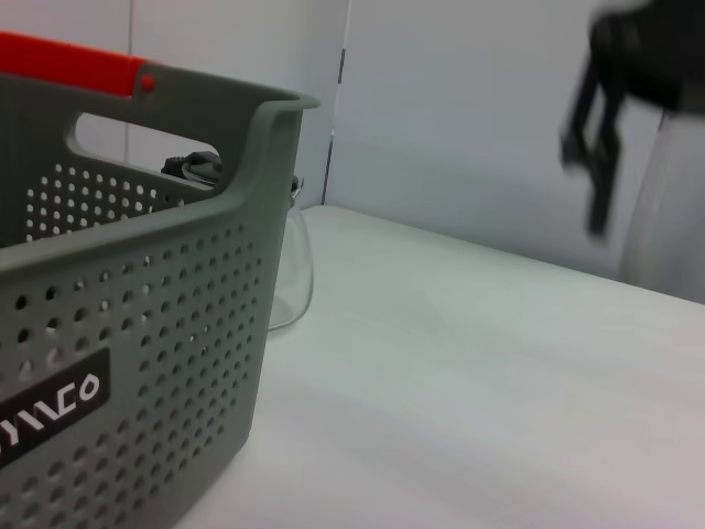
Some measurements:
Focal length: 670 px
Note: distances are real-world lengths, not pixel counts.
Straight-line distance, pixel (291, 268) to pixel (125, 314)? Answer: 32.4 cm
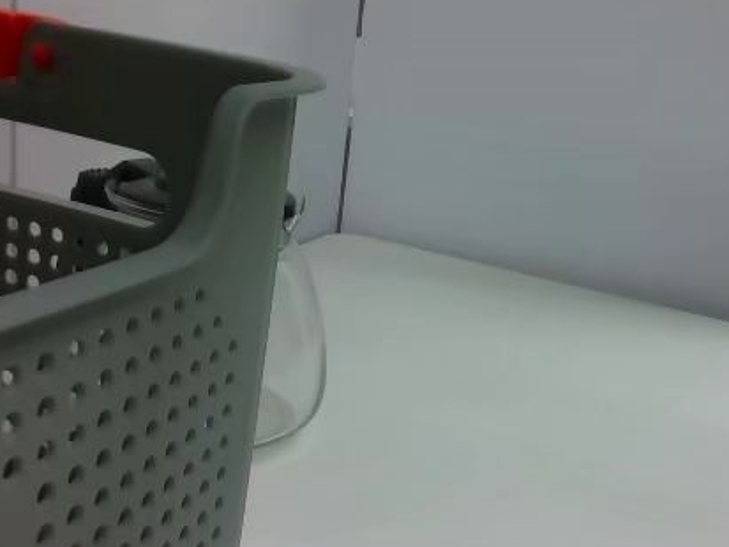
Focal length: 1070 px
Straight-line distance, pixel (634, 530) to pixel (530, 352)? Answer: 22.7 cm
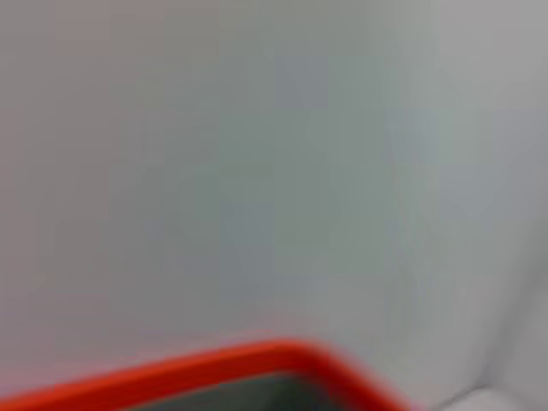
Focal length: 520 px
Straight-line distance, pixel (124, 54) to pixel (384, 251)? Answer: 29.8 cm
